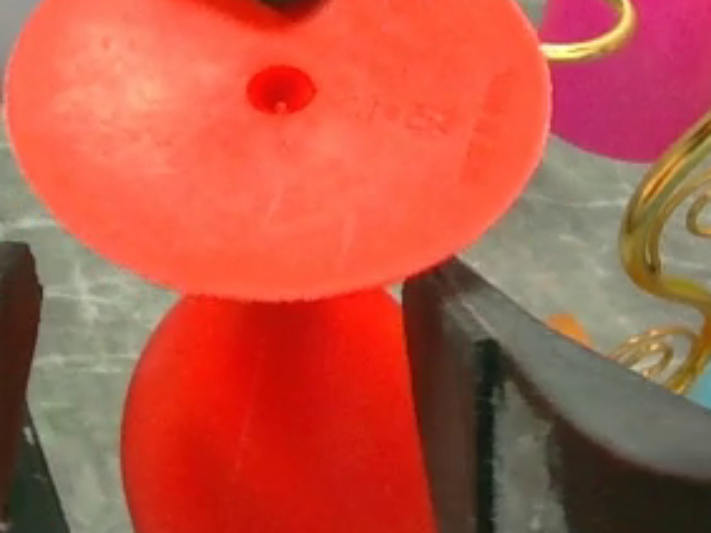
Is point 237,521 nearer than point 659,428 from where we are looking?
No

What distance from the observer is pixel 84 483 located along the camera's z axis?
1.649 ft

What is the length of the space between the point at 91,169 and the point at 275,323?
0.207 feet

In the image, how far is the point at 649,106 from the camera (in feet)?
1.325

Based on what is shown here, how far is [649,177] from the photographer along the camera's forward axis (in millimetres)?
315

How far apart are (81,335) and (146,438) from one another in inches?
14.60

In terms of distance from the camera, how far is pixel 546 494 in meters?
0.081

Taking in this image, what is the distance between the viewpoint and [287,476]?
18.8 centimetres

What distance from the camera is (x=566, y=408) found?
0.285 feet

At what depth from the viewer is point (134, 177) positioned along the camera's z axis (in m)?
0.124

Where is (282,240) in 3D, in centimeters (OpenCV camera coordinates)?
(-0.9, -0.3, 12.0)

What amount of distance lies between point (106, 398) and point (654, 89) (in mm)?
321

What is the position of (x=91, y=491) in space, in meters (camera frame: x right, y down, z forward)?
(-0.133, 0.112, 0.500)

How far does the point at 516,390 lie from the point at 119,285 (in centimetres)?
51.8

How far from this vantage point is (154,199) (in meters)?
0.122

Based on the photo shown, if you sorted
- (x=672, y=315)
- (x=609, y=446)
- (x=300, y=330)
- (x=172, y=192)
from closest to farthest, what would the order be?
(x=609, y=446)
(x=172, y=192)
(x=300, y=330)
(x=672, y=315)

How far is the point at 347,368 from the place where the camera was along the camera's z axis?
7.27 inches

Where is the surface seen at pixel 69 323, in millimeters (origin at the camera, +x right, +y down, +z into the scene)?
(-166, 33, 565)

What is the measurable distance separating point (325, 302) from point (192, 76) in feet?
0.192

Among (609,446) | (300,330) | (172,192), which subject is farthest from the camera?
(300,330)

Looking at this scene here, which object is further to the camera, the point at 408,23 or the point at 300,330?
the point at 300,330

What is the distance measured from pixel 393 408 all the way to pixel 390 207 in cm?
7.6

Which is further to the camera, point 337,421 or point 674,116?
point 674,116
